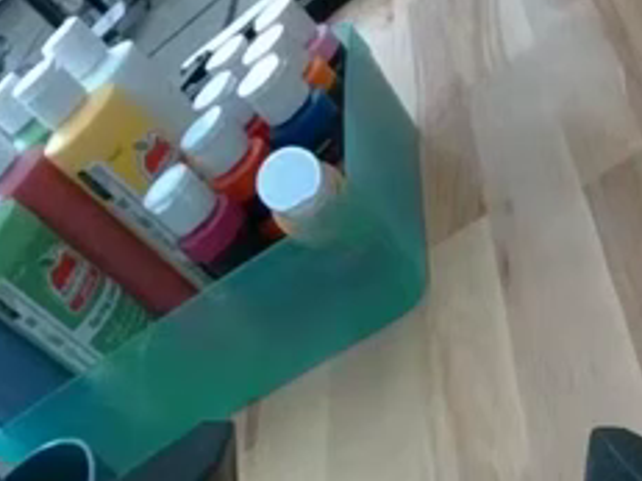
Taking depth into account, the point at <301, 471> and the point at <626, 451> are 11.4 inches apart.
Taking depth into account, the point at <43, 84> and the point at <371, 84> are 6.3 inches apart.
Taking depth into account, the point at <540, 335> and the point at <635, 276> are 1.6 inches apart.
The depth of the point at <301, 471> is 14.7 inches.
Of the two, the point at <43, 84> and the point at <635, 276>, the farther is the point at <43, 84>.
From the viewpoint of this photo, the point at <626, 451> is 3.7 inches away.
